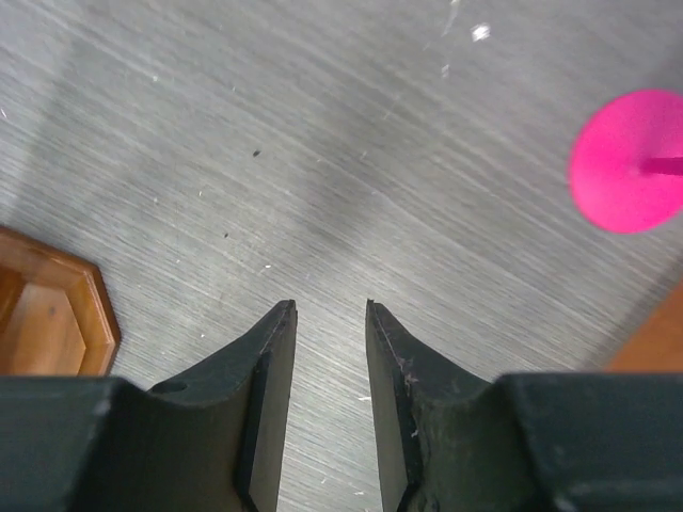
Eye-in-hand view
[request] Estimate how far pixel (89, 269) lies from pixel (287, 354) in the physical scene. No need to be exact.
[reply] The distance of pixel (287, 354) from pixel (89, 269) is about 7 inches.
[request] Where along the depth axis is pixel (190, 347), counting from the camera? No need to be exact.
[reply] In camera coordinates, pixel (190, 347) has a depth of 10 inches.
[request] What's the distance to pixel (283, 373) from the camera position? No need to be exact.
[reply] Pixel (283, 373) has a depth from the camera of 4 inches.
